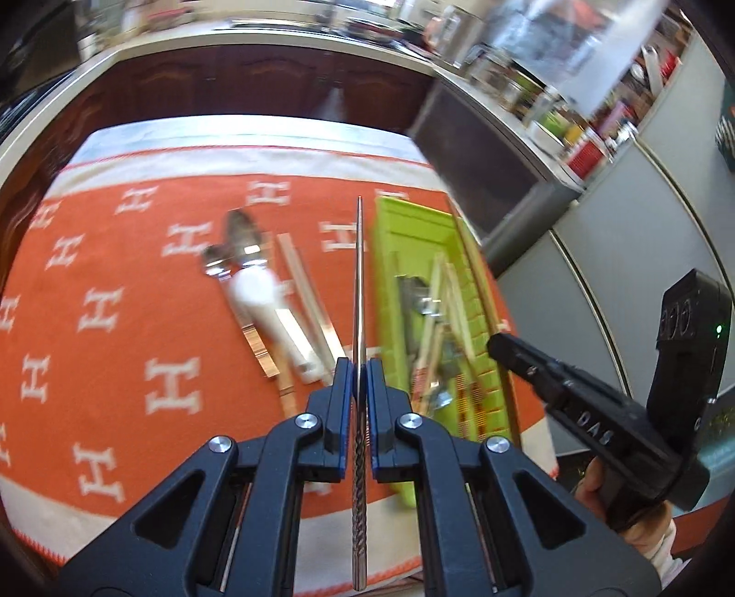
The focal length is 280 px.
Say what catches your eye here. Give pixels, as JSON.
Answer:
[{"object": "green tray", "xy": [394, 229]}, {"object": "metal chopstick", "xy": [359, 285]}, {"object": "orange cloth", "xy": [115, 275]}]

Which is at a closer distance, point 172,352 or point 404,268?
point 172,352

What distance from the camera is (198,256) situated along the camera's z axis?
0.822 feet

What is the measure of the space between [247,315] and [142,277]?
0.121 metres

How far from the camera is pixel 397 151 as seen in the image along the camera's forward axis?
0.486m

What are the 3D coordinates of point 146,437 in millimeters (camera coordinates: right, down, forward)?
(-169, 118, 153)

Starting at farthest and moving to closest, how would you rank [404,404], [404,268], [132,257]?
[404,268] → [132,257] → [404,404]

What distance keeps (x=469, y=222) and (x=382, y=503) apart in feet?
2.624

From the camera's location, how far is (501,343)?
6.33 inches

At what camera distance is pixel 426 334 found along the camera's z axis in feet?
0.893

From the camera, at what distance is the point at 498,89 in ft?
2.544

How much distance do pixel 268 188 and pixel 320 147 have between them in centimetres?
14.5

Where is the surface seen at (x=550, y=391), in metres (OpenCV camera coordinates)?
(0.093, 0.050, 0.108)

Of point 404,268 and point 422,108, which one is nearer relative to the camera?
point 404,268

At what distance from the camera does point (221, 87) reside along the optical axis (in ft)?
2.107

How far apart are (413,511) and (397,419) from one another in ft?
0.618

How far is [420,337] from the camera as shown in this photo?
0.278 m

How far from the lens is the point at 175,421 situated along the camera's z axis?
0.557 feet
